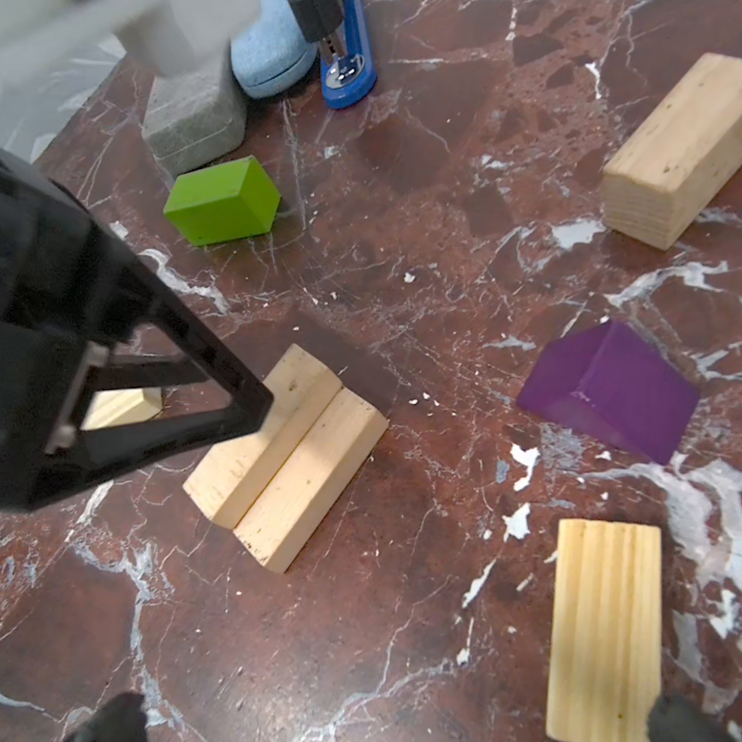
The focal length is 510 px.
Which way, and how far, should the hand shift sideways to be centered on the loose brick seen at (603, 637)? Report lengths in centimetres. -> Right by 6.4 centimetres
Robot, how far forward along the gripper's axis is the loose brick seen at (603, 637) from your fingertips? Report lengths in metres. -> 0.045 metres
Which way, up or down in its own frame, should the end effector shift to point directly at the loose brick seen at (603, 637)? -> Down
